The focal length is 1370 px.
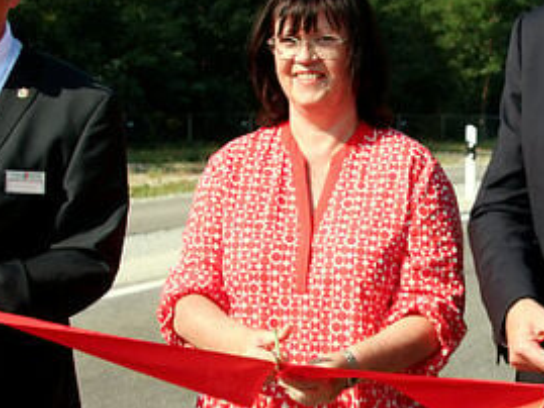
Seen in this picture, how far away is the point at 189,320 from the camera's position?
11.8ft

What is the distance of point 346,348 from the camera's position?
3.41 metres

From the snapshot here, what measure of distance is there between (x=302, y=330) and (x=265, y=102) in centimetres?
67

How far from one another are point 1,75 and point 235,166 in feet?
2.08

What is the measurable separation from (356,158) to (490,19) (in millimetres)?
48938

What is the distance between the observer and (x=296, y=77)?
3.57 meters

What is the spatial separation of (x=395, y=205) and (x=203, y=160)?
100 feet

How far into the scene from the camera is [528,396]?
324cm

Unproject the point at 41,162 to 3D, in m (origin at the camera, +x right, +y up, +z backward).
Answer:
(-0.56, 0.10, -3.47)

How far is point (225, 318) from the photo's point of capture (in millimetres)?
3530

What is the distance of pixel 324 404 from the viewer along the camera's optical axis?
3.43m

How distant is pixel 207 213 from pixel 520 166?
0.84 meters

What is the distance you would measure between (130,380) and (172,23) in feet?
100

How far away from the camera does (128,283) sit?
12.4 metres

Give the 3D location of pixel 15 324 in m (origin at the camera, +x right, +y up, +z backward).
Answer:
(-0.60, -0.28, -3.32)

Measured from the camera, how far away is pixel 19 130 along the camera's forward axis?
3.48 meters

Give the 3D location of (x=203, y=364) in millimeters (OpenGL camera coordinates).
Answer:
(-165, -393, -3406)

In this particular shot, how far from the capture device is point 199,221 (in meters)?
3.69
